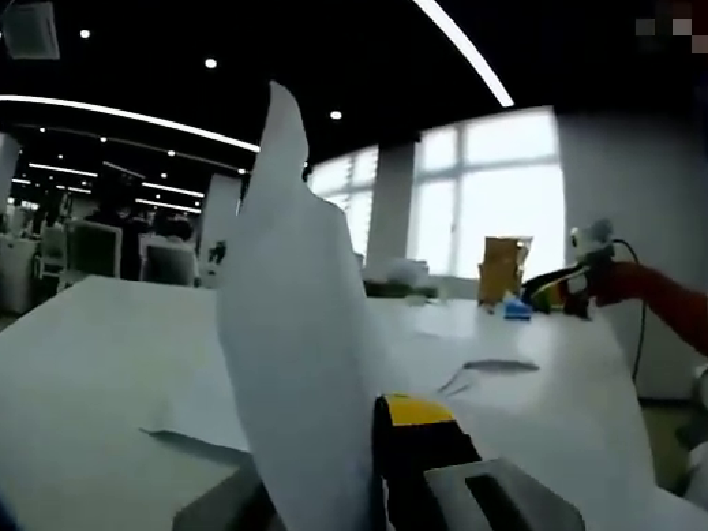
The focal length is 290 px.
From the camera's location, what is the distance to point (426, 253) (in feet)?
10.112

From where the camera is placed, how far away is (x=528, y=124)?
88.78 inches

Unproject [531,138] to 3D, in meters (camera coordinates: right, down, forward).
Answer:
(1.734, -1.255, 2.242)

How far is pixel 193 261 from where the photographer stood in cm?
213.8

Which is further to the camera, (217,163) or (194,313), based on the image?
(217,163)

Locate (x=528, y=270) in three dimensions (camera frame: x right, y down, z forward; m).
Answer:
(1.554, 0.055, 2.233)

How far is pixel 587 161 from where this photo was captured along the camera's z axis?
181.0 centimetres

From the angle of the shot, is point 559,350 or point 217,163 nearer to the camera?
point 559,350

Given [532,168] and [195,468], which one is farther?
[532,168]

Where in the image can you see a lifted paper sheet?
(298, 341)

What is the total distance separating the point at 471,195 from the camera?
2.729m

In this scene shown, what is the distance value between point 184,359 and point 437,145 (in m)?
3.404

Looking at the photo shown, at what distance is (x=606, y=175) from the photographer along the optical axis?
1.673m

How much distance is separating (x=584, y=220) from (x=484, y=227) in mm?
1010

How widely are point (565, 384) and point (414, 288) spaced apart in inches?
95.24

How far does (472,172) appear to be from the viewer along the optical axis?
273.5 centimetres

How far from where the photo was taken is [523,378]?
1.056ft

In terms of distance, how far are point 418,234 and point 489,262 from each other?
1.555 metres
